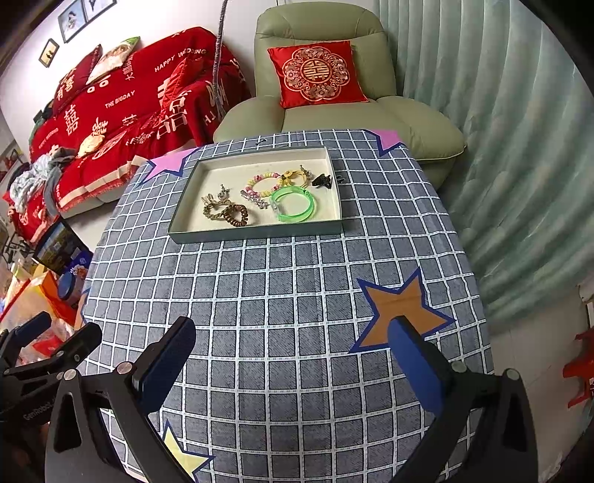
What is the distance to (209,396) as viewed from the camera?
0.793ft

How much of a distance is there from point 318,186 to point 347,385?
33.8 centimetres

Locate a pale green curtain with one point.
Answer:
(501, 149)

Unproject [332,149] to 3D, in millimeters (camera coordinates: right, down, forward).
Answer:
(96, -241, 483)

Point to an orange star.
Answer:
(400,312)

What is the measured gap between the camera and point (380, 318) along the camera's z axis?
280 mm

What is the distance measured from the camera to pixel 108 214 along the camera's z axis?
1245mm

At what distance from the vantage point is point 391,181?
419 millimetres

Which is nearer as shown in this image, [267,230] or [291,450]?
[291,450]

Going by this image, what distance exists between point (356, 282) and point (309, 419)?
0.195 metres

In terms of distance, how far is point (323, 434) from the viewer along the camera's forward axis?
20.8cm

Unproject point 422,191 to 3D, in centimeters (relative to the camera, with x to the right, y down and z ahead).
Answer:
(26.3, -12.5, 39.1)

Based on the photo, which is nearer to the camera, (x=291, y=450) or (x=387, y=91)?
(x=291, y=450)

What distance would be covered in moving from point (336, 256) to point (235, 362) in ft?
0.675

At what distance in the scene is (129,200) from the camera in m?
0.471

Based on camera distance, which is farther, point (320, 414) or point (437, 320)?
point (437, 320)

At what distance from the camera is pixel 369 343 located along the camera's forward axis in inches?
10.43

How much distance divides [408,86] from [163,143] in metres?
1.321

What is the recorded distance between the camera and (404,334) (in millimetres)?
90
